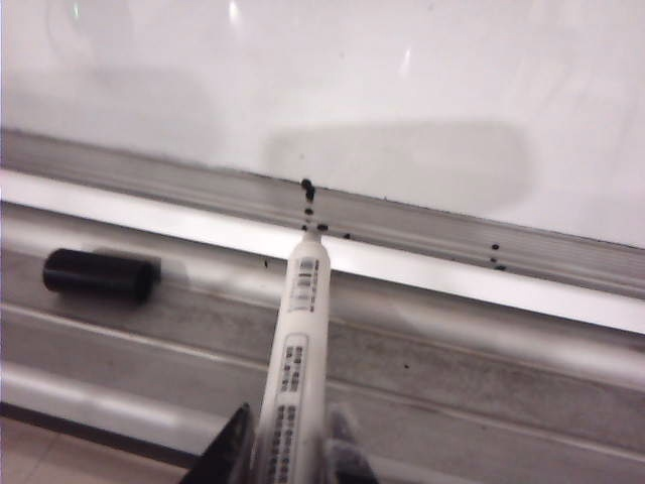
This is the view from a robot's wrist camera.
Judging by the image, how wide do you think the short black cap near column 99, row 275 is in centimetres?
1.6 cm
the short black cap near column 99, row 275 or the whiteboard near column 403, row 82 nearer to camera
A: the short black cap
B: the whiteboard
B
Using depth, how far is the whiteboard near column 403, row 82 from the marker near column 300, row 344?
A: 2.8 cm
B: 7.6 cm
C: 4.6 cm
D: 12.5 cm
B
How far does the camera sit from the marker near column 300, row 344?
A: 7.4 cm
B: 2.8 cm
C: 12.1 cm
D: 4.6 cm
C
